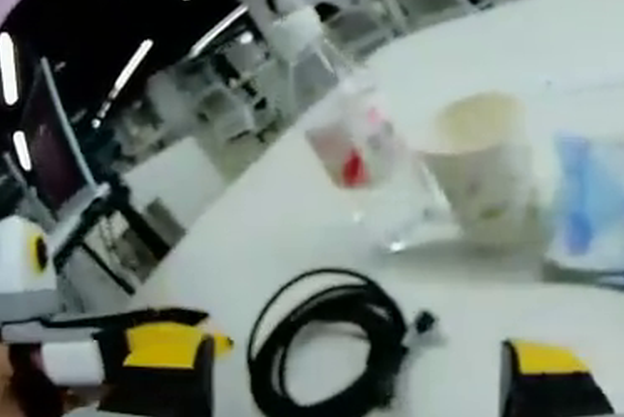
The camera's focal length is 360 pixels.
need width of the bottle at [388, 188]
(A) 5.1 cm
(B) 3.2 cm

(A)

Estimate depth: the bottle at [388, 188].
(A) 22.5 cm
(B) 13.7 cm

(A)

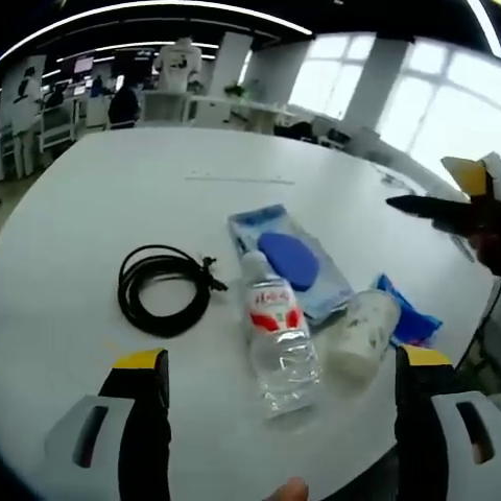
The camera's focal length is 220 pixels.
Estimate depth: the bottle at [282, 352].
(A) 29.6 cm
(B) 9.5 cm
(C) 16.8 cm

(C)

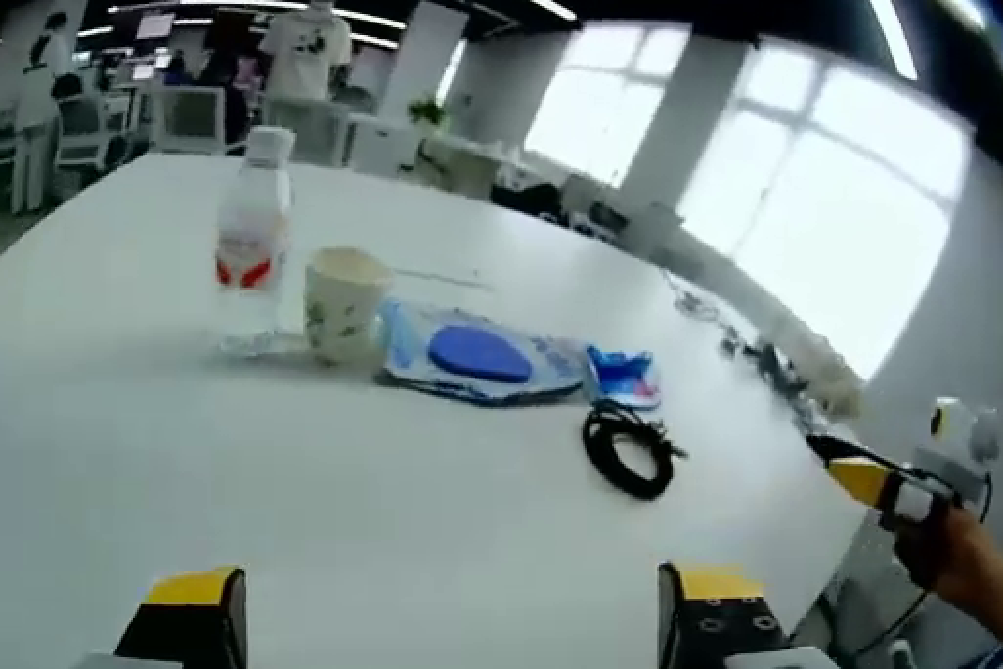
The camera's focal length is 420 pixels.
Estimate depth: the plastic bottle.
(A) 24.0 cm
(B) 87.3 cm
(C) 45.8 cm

(A)

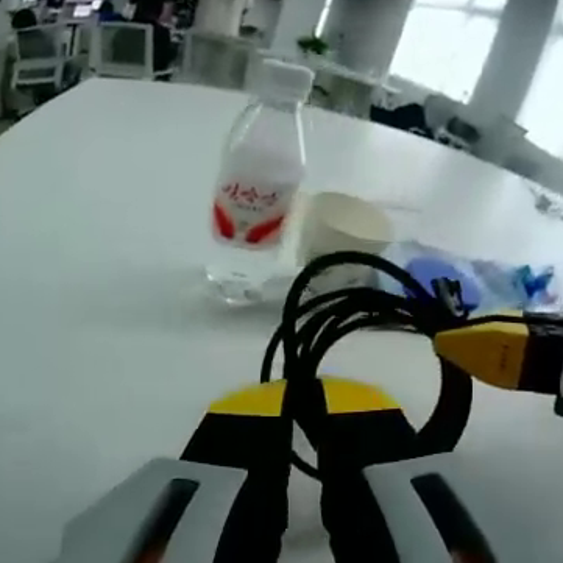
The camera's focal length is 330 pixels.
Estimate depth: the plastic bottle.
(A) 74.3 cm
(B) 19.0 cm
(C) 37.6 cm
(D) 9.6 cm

(B)

